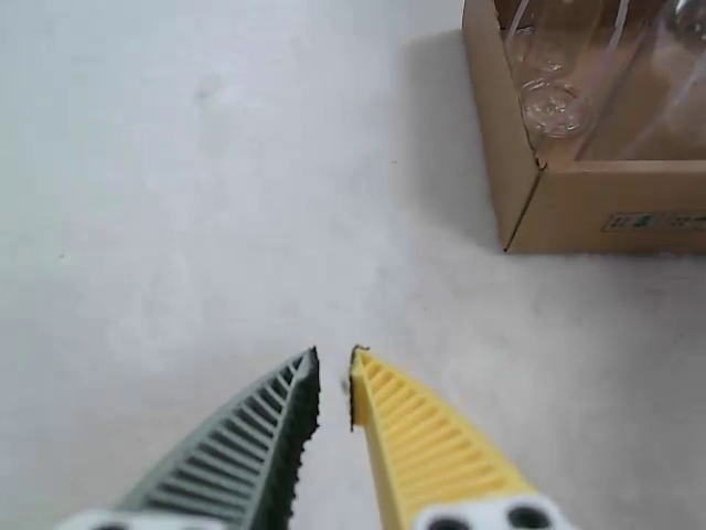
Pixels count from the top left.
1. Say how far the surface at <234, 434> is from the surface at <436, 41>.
Approx. 21.7 centimetres
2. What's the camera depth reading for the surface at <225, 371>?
Approx. 18.0 centimetres
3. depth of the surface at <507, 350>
Approx. 18.4 centimetres
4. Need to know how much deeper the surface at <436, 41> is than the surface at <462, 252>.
Approx. 4.6 centimetres
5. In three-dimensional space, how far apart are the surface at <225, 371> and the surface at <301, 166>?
Approx. 9.2 centimetres
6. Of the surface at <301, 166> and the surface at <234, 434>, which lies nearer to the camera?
The surface at <234, 434>
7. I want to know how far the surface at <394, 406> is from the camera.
Approx. 11.0 centimetres
